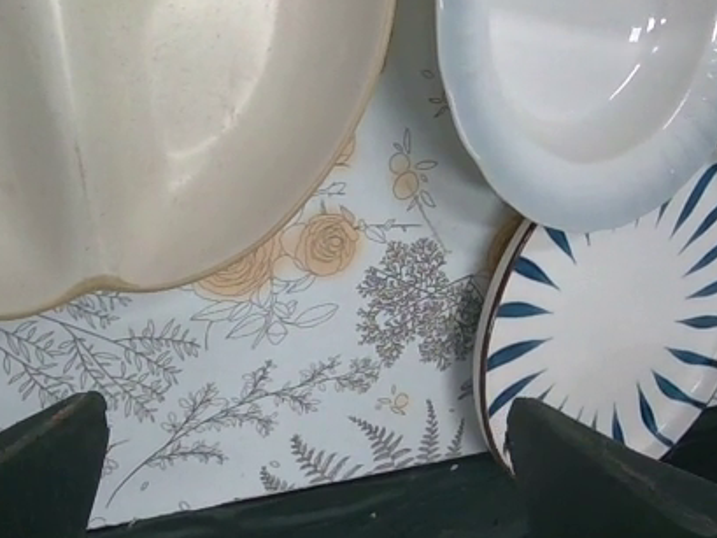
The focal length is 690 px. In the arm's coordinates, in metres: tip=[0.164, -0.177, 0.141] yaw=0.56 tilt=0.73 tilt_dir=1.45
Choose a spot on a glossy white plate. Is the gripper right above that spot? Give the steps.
Glossy white plate: pixel (35, 102)
Going straight down, the gripper lands at: (144, 279)
Gap right in the image ≈ -0.035 m
Gap up in the image ≈ 0.063 m
Image right, in the arm's axes = (cos(yaw), sin(yaw)) = (cos(0.56), sin(0.56)) = (0.847, 0.531)
Image up, in the arm's axes = (-sin(yaw), cos(yaw)) = (-0.531, 0.847)
Move = gap right · image right + gap up · image up = -0.035 · (0.847, 0.531) + 0.063 · (-0.531, 0.847) = (-0.063, 0.035) m
New position = tip + move = (0.164, -0.177) + (-0.063, 0.035) = (0.101, -0.142) m
Distance to move = √((-0.063)² + 0.035²) = 0.072 m
Lined up (within 0.02 m)? 0.072 ≥ 0.02, so no
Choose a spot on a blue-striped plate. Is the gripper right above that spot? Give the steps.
Blue-striped plate: pixel (612, 326)
Going straight down, the gripper lands at: (144, 279)
Gap right in the image ≈ 0.248 m
Gap up in the image ≈ -0.055 m
Image right, in the arm's axes = (cos(yaw), sin(yaw)) = (cos(0.56), sin(0.56)) = (0.847, 0.531)
Image up, in the arm's axes = (-sin(yaw), cos(yaw)) = (-0.531, 0.847)
Move = gap right · image right + gap up · image up = 0.248 · (0.847, 0.531) + (-0.055) · (-0.531, 0.847) = (0.239, 0.085) m
New position = tip + move = (0.164, -0.177) + (0.239, 0.085) = (0.403, -0.092) m
Distance to move = √(0.239² + 0.085²) = 0.254 m
Lined up (within 0.02 m)? 0.254 ≥ 0.02, so no
